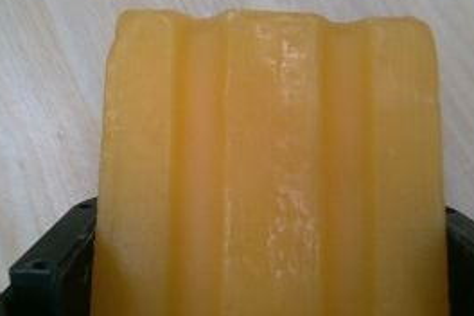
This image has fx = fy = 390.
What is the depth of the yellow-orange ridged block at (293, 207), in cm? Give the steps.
Actual size ≈ 6.3 cm
Endpoints: (97, 207), (442, 207)
Size in the image = 442 − 97 = 345 px
Distance = focal length × actual size / size in the image = 390 × 6.3 / 345 = 7.1 cm
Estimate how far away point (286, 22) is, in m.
0.070
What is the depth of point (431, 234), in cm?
7.0
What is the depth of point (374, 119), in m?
0.069
